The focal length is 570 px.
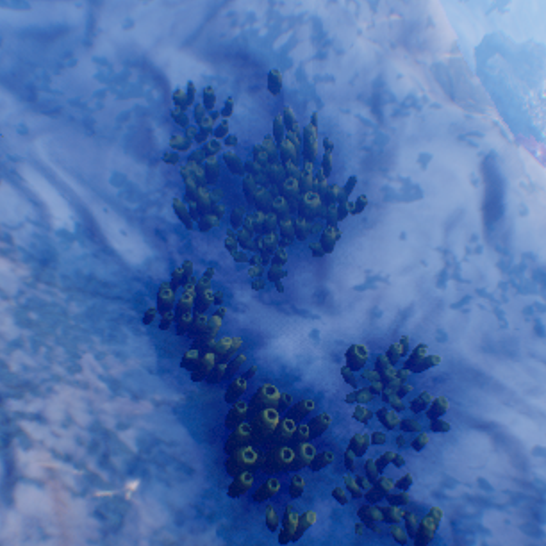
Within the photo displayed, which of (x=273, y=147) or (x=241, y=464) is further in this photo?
(x=273, y=147)

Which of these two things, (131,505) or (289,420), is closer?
(131,505)

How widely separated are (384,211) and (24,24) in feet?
17.2

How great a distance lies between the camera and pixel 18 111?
763 cm

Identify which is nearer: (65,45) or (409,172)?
(409,172)

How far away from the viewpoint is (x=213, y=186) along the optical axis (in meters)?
7.62

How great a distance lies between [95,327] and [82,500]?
1.98 meters

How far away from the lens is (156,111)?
780cm

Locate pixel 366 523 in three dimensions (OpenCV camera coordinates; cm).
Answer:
(95, 255, 545)

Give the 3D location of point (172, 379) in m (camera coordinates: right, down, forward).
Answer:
(-1.08, 1.17, 6.08)

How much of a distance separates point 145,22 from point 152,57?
556 millimetres

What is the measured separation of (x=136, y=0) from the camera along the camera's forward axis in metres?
8.31

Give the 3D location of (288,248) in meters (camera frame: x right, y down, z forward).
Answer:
(0.20, -0.26, 7.35)

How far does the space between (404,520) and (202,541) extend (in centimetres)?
199

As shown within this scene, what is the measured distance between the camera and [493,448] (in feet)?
19.4

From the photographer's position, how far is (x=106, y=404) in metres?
5.45

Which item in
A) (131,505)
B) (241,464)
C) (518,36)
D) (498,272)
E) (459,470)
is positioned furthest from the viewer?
(518,36)

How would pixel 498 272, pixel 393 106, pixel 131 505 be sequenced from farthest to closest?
1. pixel 393 106
2. pixel 498 272
3. pixel 131 505

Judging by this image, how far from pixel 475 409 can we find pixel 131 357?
3.86 meters

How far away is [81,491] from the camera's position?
15.4ft

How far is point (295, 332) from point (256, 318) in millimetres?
546

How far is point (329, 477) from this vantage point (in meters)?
5.79

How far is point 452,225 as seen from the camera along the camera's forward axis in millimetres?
7227
